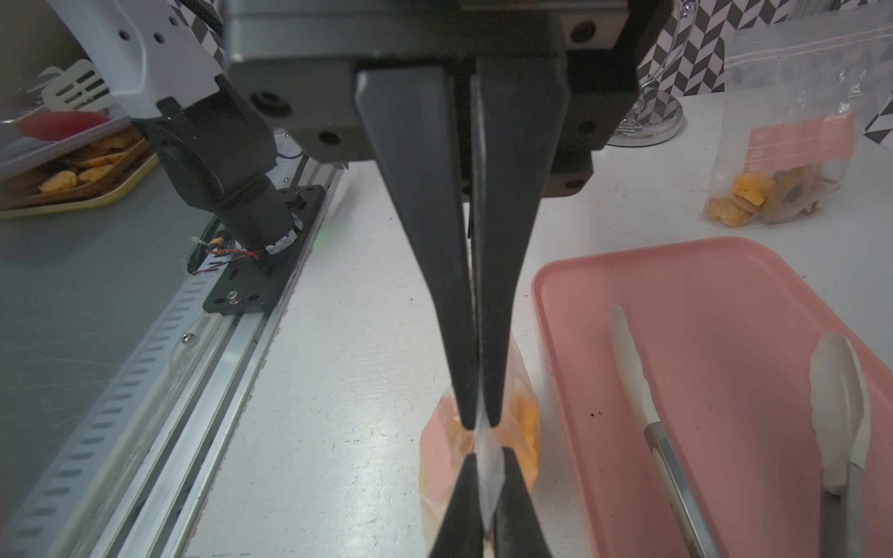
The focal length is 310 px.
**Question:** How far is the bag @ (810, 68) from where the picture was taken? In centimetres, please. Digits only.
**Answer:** 27.3

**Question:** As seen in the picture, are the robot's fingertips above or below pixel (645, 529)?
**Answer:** above

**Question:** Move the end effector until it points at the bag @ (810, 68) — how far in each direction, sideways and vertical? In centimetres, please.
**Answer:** right 29.7 and up 12.8

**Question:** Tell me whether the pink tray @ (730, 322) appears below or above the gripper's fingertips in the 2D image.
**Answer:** above

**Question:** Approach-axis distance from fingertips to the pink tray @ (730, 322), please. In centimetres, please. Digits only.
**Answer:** 16.1

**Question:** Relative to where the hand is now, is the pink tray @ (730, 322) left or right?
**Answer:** right

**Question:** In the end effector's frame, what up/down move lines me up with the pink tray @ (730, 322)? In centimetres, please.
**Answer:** down 5.1

